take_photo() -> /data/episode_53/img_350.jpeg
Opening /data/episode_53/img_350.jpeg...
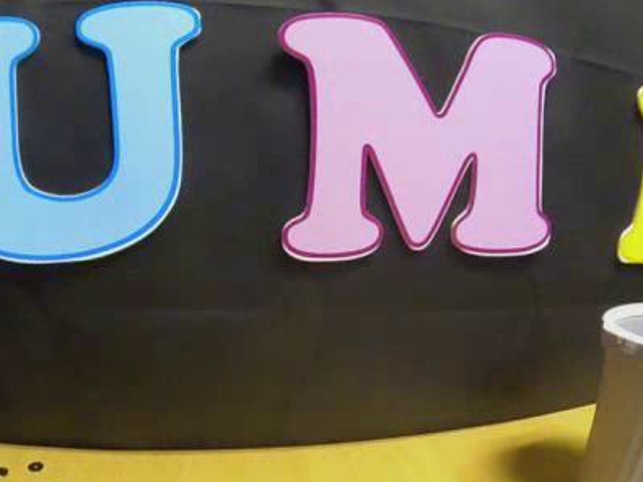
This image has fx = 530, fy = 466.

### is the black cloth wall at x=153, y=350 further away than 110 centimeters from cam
no

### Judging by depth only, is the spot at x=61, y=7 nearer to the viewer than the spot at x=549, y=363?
yes

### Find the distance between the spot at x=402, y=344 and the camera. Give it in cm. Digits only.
63

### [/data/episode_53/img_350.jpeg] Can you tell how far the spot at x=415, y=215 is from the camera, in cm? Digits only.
59

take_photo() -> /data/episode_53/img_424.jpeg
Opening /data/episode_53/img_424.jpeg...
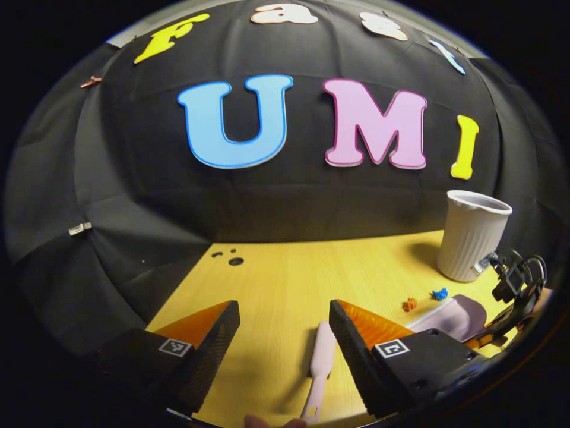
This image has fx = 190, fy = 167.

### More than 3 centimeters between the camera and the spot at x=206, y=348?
yes

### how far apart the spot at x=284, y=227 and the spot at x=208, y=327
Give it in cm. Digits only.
52

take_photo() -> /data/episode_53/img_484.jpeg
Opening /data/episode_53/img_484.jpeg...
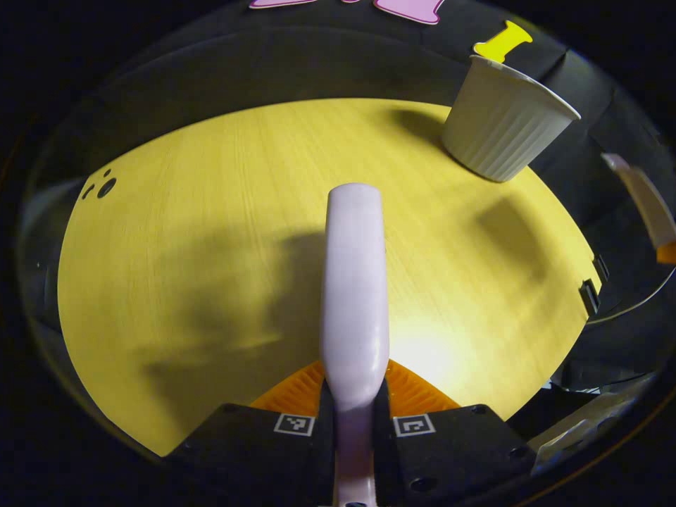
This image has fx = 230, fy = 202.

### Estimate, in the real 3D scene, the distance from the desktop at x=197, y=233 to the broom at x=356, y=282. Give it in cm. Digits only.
17

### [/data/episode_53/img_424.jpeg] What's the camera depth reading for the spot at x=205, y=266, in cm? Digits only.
56

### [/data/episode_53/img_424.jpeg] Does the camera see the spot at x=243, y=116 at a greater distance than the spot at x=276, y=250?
no

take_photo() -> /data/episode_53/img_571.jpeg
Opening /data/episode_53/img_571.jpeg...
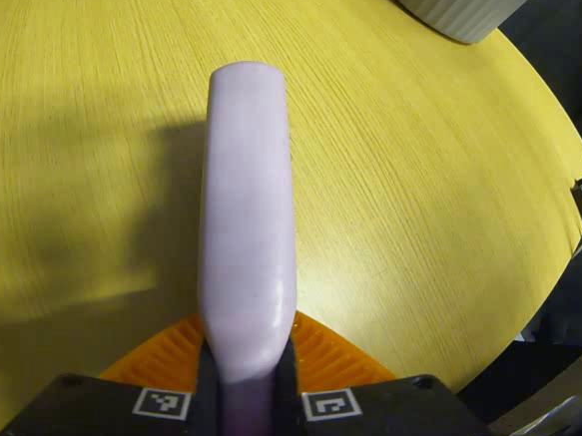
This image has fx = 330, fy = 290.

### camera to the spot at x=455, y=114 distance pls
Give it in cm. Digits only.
26

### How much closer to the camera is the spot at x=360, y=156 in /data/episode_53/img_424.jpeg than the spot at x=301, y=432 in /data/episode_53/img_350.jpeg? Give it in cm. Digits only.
15

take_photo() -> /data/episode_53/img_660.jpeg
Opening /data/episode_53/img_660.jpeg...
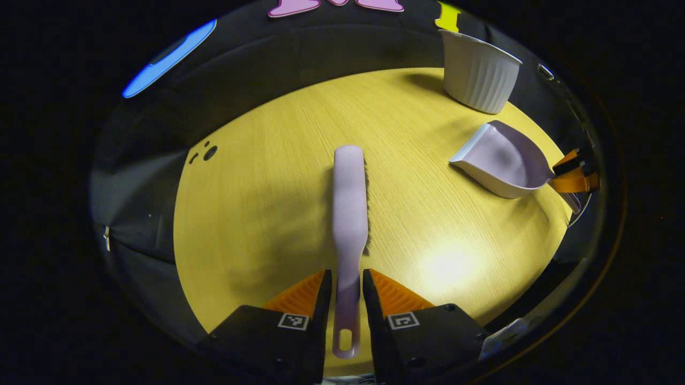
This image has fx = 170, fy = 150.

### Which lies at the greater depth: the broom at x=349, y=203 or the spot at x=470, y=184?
spot at x=470, y=184

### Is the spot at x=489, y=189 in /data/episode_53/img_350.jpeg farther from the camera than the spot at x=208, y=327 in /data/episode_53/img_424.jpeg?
yes

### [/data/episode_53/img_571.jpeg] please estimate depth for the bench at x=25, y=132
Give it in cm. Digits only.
14

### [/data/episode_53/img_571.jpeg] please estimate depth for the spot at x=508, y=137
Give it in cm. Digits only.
28

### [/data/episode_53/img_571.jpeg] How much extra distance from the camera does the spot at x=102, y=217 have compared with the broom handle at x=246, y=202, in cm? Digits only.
4

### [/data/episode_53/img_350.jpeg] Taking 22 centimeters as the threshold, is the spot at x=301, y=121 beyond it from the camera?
yes

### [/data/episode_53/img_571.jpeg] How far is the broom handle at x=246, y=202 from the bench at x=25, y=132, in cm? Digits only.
15

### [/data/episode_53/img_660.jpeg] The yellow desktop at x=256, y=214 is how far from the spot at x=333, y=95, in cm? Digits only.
34

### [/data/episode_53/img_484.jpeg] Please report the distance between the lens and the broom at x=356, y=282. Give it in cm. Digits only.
10

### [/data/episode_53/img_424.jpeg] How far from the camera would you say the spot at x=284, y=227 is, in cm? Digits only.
61

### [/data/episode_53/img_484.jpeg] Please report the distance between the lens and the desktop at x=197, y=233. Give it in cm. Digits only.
18

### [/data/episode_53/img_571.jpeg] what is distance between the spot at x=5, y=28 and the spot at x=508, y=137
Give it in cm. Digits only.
50

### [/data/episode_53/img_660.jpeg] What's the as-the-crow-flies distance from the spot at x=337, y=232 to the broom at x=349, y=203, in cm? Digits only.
3

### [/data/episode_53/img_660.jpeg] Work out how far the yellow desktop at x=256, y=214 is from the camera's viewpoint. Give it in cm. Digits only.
23

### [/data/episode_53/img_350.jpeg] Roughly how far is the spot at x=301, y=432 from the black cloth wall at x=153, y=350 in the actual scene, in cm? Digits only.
24

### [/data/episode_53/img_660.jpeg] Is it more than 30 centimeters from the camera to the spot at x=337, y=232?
no

